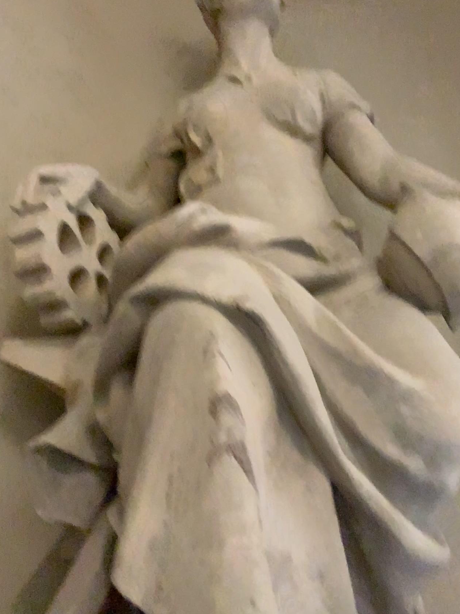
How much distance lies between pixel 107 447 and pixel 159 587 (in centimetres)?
70

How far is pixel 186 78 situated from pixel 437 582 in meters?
2.59

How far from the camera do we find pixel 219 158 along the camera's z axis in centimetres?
215

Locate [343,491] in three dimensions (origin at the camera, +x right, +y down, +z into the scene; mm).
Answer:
(232, 376, 1195)

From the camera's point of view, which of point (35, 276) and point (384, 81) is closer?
point (35, 276)

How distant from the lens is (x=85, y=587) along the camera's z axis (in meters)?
1.38

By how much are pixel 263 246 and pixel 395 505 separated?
749mm

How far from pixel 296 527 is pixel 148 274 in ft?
2.03

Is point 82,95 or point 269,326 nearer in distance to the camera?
point 269,326

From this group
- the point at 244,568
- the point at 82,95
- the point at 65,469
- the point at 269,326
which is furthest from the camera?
the point at 82,95

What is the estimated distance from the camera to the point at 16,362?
1889 mm

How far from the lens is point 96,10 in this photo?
9.75 feet

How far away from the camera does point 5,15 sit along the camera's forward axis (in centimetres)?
265

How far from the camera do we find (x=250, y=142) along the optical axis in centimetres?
216

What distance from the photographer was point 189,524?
3.08ft

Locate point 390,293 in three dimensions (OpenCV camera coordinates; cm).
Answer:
(45, -4, 165)

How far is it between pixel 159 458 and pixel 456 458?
2.31 ft

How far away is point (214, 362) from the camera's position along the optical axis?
105 cm

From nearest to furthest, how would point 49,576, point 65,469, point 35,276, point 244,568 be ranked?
1. point 244,568
2. point 65,469
3. point 35,276
4. point 49,576

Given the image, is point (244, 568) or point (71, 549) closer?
point (244, 568)

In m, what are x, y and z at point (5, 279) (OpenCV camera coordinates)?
(-0.87, -0.11, 2.30)

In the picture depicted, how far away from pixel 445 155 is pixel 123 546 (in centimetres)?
251

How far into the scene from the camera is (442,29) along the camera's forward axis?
3153mm
